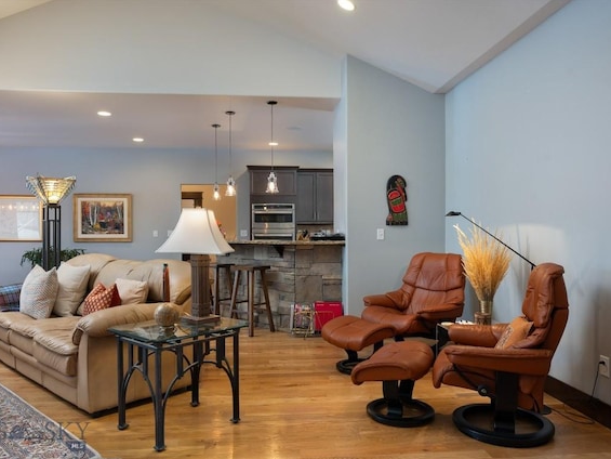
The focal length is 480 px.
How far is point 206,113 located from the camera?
19.6 ft

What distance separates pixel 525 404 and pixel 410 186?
2852 millimetres

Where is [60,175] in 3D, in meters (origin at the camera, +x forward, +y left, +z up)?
(8.37, 4.25, 0.93)

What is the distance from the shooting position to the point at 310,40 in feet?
16.5

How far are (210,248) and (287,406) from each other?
120cm

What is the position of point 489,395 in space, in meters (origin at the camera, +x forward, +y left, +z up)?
(2.74, -1.04, -0.94)

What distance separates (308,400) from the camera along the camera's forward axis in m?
3.36

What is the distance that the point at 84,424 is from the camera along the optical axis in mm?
2948

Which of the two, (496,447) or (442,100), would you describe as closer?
(496,447)

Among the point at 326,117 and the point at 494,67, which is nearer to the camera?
the point at 494,67

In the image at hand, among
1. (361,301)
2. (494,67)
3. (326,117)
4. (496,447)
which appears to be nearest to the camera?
(496,447)

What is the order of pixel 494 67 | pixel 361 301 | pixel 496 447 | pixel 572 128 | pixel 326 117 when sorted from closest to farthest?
pixel 496 447
pixel 572 128
pixel 494 67
pixel 361 301
pixel 326 117

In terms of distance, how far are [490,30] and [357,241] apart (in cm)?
230

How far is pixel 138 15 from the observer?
16.4 feet

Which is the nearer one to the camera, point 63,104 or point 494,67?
point 494,67

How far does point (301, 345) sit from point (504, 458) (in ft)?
8.54

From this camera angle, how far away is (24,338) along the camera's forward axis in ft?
12.0

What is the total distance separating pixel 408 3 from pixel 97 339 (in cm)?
331

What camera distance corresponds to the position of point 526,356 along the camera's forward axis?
2.57m

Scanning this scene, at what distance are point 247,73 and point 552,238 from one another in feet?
11.0

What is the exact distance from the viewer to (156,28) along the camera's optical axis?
503 cm

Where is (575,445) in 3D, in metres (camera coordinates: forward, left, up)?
(2.65, -1.48, -1.18)

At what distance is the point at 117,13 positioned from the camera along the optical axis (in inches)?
196
